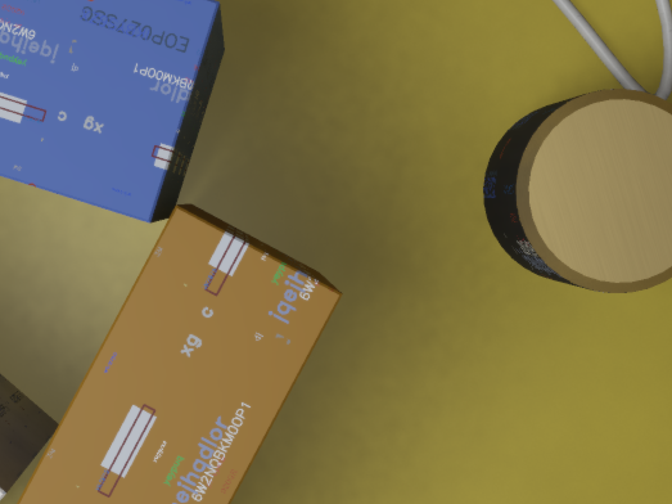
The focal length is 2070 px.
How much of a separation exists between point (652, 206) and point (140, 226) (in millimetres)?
219

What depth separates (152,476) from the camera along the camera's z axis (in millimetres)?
657

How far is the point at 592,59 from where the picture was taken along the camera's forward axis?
2.820 feet

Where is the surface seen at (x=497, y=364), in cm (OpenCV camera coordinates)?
(6.7, 4.7, 86.1)

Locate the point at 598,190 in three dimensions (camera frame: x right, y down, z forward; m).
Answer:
(0.094, -0.022, 0.750)

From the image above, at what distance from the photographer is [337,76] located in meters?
0.855

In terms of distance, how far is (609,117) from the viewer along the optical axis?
2.460ft

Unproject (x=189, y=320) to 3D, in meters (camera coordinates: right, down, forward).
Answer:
(-0.046, 0.022, 0.656)

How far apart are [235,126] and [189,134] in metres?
0.108

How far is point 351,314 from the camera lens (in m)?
0.858

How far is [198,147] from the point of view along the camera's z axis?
2.798 ft

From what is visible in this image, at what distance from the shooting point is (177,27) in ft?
2.106

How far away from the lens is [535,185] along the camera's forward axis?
74.9 cm

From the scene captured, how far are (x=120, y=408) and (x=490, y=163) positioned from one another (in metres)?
0.246

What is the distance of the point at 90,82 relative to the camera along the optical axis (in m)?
0.641
